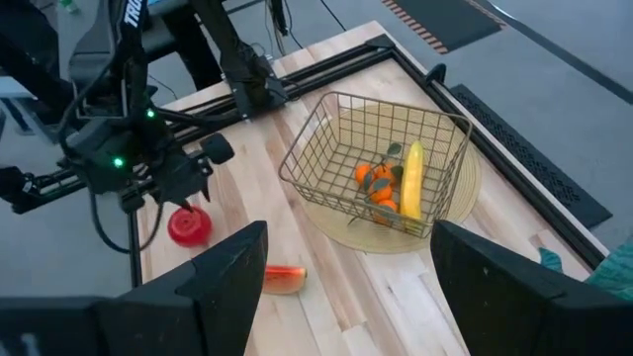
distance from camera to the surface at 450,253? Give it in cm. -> 9.3 cm from the camera.
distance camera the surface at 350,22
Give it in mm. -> Around 2434 mm.
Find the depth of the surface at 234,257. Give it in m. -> The camera is 0.076 m from the surface at 234,257.
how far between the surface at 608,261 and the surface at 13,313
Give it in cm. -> They're about 48.3 cm apart.
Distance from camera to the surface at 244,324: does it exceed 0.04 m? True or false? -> true
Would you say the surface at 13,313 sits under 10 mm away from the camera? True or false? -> false
